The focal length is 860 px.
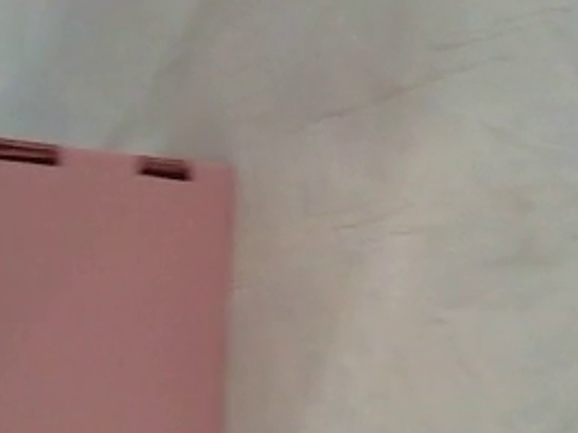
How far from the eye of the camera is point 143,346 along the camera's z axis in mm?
240

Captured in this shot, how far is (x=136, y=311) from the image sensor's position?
23.8 cm

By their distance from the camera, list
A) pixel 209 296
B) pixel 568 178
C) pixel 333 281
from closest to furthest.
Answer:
pixel 568 178, pixel 333 281, pixel 209 296

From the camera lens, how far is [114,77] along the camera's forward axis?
0.313m

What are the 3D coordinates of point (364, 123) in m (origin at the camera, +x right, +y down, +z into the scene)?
(0.021, -0.025, 0.232)

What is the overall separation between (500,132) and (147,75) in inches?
5.52

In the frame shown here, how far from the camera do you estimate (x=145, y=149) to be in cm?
29.8

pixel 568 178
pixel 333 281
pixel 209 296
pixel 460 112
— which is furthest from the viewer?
pixel 209 296

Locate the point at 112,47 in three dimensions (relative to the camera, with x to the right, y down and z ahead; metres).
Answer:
(-0.063, -0.061, 0.315)

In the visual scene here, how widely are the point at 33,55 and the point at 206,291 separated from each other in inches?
5.86

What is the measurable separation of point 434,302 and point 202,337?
0.078 meters

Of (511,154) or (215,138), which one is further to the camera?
(215,138)

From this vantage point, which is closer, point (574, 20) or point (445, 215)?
point (574, 20)

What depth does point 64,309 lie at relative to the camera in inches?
8.65

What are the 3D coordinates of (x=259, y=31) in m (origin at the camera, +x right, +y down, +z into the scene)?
(-0.009, -0.056, 0.263)

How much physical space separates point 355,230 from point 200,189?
51 mm

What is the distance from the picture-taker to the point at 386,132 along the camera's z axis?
0.744 feet

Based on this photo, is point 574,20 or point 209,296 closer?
point 574,20

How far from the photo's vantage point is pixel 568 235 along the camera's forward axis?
0.622ft

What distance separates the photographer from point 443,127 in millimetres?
214

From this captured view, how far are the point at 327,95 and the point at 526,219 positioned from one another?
72mm

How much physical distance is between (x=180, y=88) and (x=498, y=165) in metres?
0.123

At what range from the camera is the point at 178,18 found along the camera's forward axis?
28.9 centimetres
